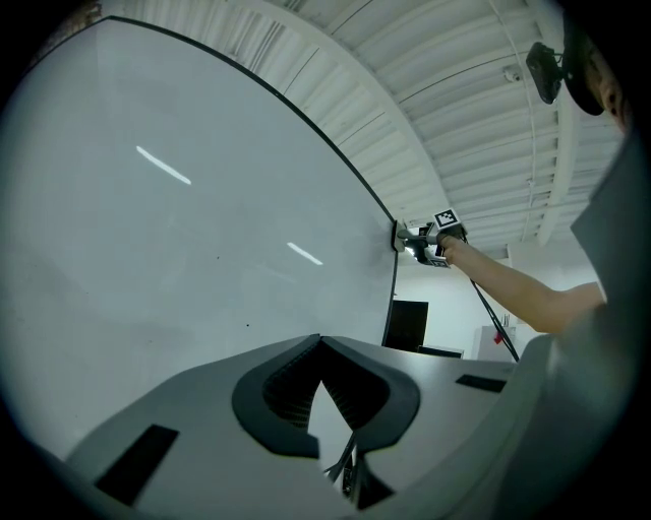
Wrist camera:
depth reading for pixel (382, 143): 129.9 centimeters
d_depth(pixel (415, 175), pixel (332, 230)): 119.8 centimeters
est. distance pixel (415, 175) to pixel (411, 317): 174.5 centimeters
